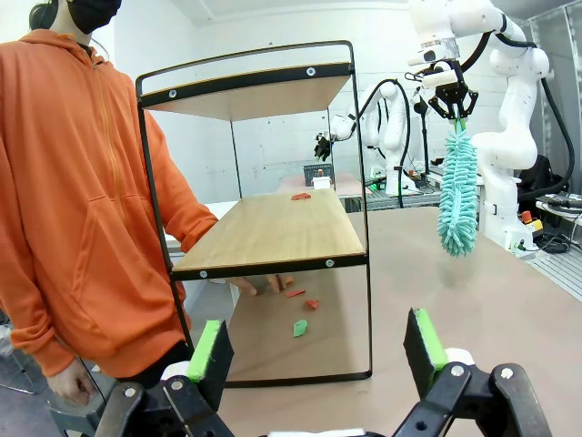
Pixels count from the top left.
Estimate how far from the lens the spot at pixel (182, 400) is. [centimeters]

~8.7 centimeters

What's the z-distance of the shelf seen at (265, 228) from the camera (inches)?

~17.3 inches

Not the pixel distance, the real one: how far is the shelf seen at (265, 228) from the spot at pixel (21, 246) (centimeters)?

~34.3 centimeters

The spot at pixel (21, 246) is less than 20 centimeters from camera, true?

nope

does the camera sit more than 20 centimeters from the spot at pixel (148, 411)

nope

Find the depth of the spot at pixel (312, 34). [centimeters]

~316.8 centimeters

